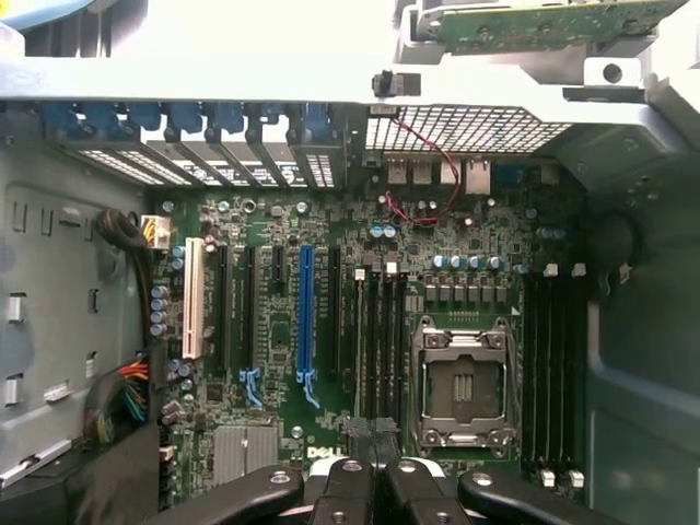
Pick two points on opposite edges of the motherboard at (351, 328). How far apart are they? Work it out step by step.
True size ≈ 26.8 cm
Edges: (169, 346), (528, 312)
Apparent size = √((528 - 169)² + (346 - 312)²) = 361 px
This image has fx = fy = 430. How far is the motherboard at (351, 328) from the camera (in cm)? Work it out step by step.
Distance from the camera = focal length × true size / apparent size = 430 × 26.8 / 361 = 31.9 cm
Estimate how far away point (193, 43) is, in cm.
33.9
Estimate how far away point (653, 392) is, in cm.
25.0
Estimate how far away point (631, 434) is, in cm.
26.8
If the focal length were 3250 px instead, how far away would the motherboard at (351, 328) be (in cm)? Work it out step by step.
Distance from the camera = focal length × true size / apparent size = 3250 × 26.8 / 361 = 241.3 cm
